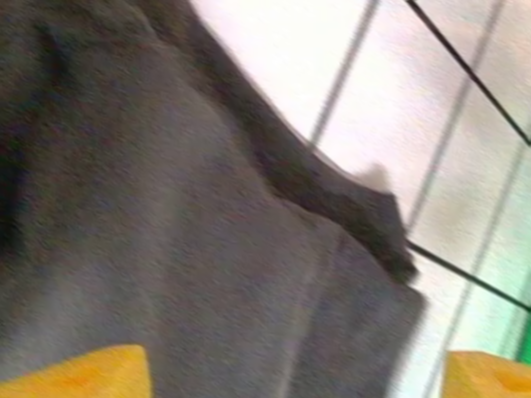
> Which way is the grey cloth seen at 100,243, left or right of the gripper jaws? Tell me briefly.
Going by the photo, left.
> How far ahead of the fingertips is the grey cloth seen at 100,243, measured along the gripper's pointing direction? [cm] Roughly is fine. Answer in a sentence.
I'd say 7 centimetres.
